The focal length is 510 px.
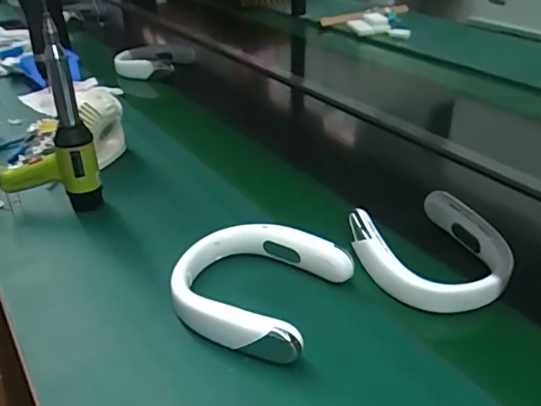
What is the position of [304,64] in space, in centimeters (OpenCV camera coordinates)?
(14.5, -58.9, 219.0)

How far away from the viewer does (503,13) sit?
1773 mm

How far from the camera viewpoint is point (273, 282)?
0.719 m

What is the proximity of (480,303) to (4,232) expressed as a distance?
2.374 feet

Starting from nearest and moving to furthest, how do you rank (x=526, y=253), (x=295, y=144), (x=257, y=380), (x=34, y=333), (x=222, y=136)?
(x=257, y=380) < (x=34, y=333) < (x=222, y=136) < (x=526, y=253) < (x=295, y=144)

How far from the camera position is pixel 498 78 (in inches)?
71.38

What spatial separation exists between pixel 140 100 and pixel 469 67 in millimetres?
1160

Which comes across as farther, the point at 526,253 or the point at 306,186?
the point at 526,253

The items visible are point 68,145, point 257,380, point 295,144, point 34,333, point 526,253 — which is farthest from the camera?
point 295,144

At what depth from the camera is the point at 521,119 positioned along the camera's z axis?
1798 mm

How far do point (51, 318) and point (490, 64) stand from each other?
165.4cm

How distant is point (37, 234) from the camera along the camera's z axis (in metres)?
0.822

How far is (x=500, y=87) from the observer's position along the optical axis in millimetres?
1823

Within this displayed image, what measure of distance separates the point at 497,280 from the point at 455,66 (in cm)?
144.3

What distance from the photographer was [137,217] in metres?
0.989

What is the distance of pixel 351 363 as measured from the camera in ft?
1.927

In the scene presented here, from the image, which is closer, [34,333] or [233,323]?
[233,323]

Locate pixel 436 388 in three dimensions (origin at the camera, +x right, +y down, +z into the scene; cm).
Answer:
(18.1, 20.2, 55.8)

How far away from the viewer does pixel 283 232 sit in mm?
705

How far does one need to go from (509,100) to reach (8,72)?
1577 millimetres

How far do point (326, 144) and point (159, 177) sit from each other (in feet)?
3.976

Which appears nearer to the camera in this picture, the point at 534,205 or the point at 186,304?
the point at 186,304

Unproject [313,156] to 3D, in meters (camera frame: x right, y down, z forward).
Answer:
(0.177, -0.192, 2.129)
